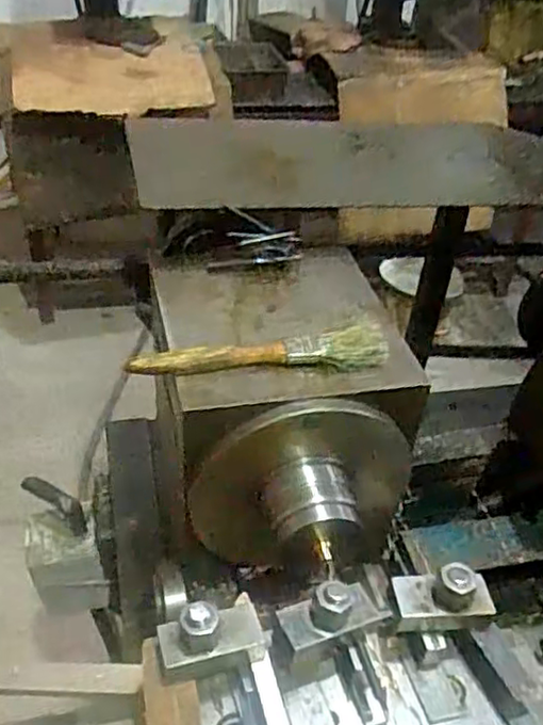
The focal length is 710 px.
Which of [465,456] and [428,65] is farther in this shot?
[428,65]

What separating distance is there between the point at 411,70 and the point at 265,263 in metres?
1.664

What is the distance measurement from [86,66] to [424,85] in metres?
0.899

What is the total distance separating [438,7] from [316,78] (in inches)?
18.13

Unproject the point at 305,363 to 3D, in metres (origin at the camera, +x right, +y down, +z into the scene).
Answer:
(0.020, 0.001, 0.438)

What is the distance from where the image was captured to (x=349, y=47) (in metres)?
2.068

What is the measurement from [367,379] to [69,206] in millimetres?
1492

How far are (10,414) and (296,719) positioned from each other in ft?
6.198

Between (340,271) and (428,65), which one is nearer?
(340,271)

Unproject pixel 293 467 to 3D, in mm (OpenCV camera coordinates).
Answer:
(13, 65, 434)

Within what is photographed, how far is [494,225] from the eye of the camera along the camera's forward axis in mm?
669

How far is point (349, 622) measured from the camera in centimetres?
36.7

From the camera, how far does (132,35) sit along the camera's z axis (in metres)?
1.967

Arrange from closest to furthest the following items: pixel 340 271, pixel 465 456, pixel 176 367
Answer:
pixel 176 367 < pixel 340 271 < pixel 465 456

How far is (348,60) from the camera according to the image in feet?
6.631

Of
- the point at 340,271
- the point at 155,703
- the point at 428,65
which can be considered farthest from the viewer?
the point at 428,65

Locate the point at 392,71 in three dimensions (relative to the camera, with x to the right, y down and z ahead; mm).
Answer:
(322, -773, 1981)

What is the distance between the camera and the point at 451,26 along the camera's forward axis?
2.199 meters

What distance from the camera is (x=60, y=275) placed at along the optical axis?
66.8 centimetres

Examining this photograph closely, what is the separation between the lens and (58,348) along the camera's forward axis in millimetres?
2159

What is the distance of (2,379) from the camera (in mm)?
2119

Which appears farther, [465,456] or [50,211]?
[50,211]

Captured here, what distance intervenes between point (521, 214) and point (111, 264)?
378 millimetres
